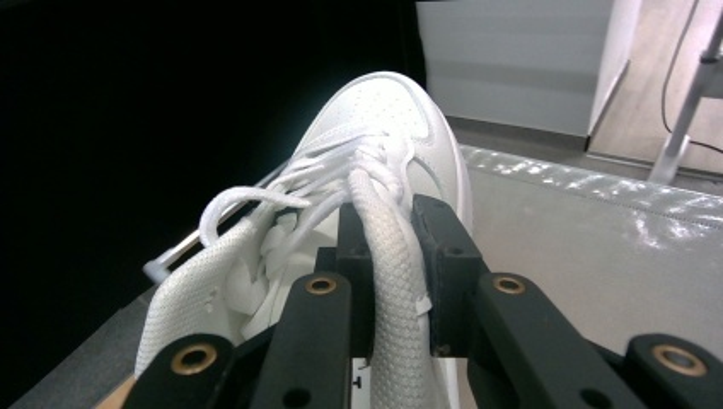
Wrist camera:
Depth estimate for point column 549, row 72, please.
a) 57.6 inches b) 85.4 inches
a) 57.6 inches
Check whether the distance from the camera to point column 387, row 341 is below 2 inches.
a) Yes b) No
b) No
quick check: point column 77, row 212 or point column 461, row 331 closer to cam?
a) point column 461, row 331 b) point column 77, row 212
a) point column 461, row 331
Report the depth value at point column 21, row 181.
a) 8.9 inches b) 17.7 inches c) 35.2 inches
c) 35.2 inches
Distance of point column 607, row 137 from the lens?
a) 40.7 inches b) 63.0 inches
b) 63.0 inches
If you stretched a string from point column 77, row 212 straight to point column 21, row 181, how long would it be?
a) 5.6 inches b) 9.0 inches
a) 5.6 inches
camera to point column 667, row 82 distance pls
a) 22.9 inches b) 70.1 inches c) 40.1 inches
b) 70.1 inches
